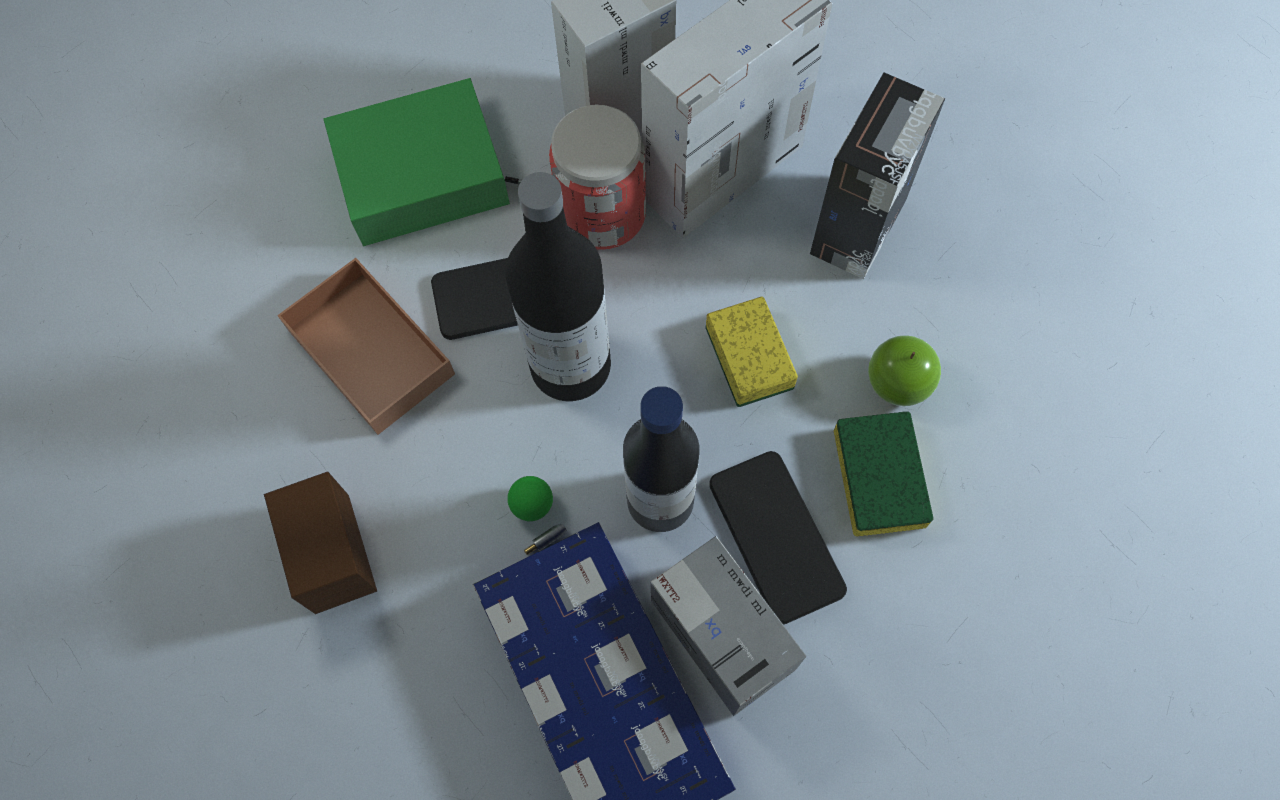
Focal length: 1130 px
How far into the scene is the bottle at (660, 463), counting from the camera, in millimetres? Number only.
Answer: 852
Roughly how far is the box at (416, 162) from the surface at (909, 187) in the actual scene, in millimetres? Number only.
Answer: 471
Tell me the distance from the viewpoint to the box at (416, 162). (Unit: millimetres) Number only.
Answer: 1087
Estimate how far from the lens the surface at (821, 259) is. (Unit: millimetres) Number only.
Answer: 1097
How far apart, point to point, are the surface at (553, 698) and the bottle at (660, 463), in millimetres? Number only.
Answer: 214
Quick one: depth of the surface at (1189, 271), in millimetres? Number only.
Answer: 1088
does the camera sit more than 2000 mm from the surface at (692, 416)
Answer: No
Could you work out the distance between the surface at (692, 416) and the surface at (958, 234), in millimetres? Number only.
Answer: 323
